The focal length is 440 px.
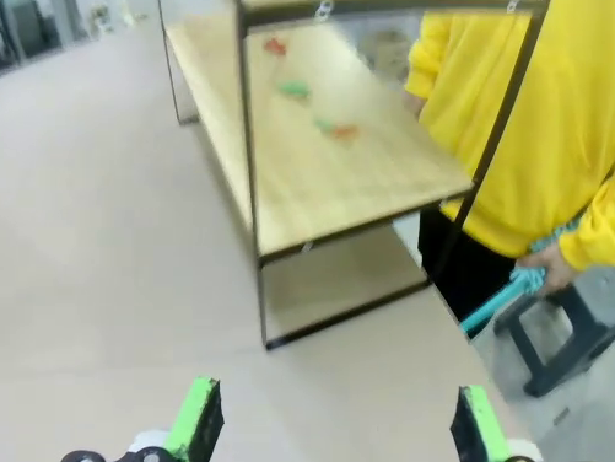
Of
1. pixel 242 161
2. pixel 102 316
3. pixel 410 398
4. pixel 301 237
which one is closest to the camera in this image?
pixel 301 237

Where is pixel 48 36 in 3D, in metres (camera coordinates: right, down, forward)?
(-1.523, -1.174, 2.133)

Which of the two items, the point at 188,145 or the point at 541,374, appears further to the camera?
the point at 541,374

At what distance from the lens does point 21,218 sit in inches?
21.20

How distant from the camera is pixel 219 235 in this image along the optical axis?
52.9 centimetres

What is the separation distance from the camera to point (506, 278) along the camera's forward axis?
78.3 centimetres

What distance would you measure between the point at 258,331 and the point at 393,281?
0.533ft

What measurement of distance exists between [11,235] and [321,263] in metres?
0.428

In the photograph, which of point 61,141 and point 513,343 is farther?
point 513,343

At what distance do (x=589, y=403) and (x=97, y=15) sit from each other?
10.190 feet

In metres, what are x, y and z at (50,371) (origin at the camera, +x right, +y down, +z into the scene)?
(-0.280, 0.149, 0.408)

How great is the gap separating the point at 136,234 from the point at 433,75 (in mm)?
559

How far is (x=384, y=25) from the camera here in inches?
94.41

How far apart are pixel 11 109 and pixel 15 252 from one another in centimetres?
37.4

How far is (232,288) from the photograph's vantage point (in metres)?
0.483

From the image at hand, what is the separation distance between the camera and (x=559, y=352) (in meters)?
1.082

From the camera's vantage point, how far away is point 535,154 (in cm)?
54.1

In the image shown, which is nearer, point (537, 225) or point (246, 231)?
point (246, 231)

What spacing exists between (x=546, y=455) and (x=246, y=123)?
55.80 inches

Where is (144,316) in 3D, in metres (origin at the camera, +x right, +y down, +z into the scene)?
(-0.180, 0.092, 0.457)

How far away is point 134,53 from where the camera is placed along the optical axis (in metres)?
0.805

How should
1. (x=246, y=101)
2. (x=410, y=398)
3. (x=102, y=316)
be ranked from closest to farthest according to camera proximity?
(x=246, y=101), (x=410, y=398), (x=102, y=316)

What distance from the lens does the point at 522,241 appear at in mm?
650
